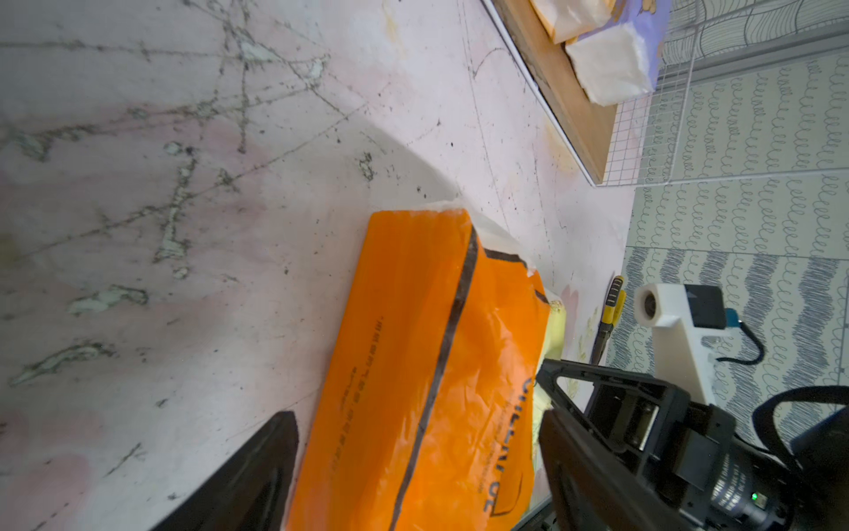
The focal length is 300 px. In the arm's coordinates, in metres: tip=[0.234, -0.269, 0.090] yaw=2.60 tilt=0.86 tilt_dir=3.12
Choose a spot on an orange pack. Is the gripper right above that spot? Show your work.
Orange pack: pixel (417, 458)
Where the gripper would land: (314, 359)
Gap right in the picture ≈ 0.008 m
Gap up in the picture ≈ -0.019 m
Picture right, in the arm's axes = (cos(yaw), sin(yaw)) = (cos(2.60), sin(2.60)) = (-0.857, 0.516)
Picture up, in the arm's axes = (-sin(yaw), cos(yaw)) = (-0.516, -0.857)
Move = gap right × picture right + gap up × picture up = 0.008 × (-0.857, 0.516) + (-0.019) × (-0.516, -0.857) = (0.003, 0.020) m
Goal = tip + move = (0.234, -0.269) + (0.003, 0.020) = (0.237, -0.249) m
Distance to move = √(0.003² + 0.020²) = 0.02022 m
Lined up (within 0.02 m)? 0.02022 ≥ 0.02, so no
